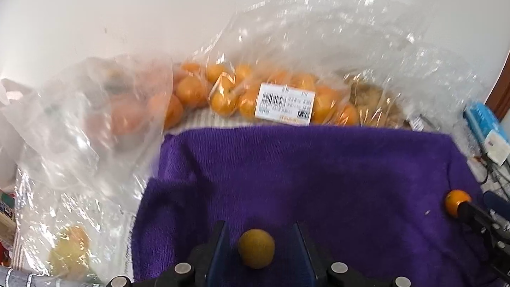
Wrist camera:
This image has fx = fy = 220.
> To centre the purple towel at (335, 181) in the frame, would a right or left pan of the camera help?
Right.
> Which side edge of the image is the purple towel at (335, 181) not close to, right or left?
Left.
